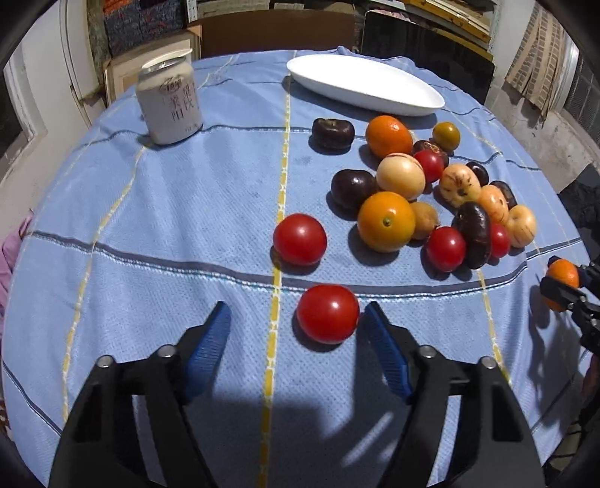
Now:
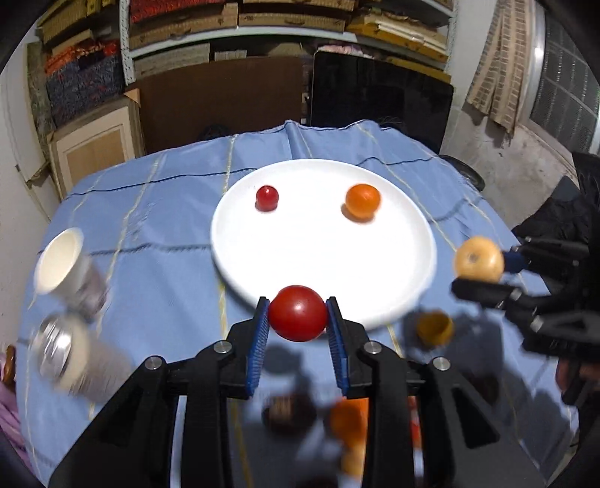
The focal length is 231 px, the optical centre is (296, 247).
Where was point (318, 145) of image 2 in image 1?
hidden
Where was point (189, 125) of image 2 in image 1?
hidden
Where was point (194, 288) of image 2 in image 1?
[266, 94]
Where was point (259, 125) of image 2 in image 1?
hidden
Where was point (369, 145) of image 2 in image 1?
[404, 69]
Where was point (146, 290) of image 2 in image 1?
[226, 96]
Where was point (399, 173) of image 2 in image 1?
hidden
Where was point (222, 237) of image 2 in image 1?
[293, 70]
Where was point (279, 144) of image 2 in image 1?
hidden
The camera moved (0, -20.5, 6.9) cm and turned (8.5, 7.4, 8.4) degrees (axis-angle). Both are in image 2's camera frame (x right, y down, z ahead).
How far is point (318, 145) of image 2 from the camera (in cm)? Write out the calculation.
Match in image 1: hidden, so can't triangulate
Estimated depth ≈ 43.3 cm
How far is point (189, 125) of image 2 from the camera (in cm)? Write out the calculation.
Match in image 1: hidden, so can't triangulate
Estimated depth ≈ 94.6 cm
